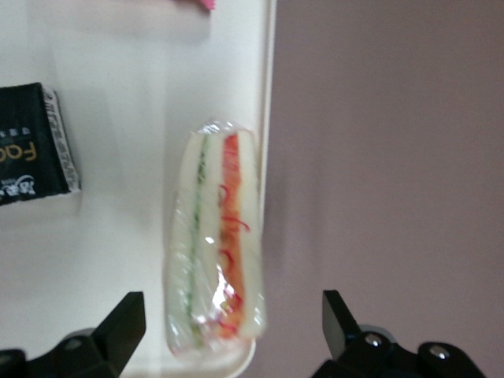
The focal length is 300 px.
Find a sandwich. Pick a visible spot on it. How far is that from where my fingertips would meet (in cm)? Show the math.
Where the fingertips would meet: pixel (236, 293), depth ~ 15.5 cm
Sandwich: pixel (213, 244), depth ~ 17.2 cm
Ahead = object depth - fingertip depth = 17.2 - 15.5 = 1.7 cm
Right of the fingertips ~ -1.4 cm
Down from the fingertips ~ -2.2 cm
Distance = sqrt(ahead**2 + right**2 + down**2) = sqrt(1.7**2 + (-1.4)**2 + (-2.2)**2) = 3.1 cm
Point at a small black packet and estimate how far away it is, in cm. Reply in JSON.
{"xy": [31, 146], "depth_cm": 18.7}
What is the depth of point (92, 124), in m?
0.218
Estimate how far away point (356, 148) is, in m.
0.253
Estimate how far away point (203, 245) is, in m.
0.171
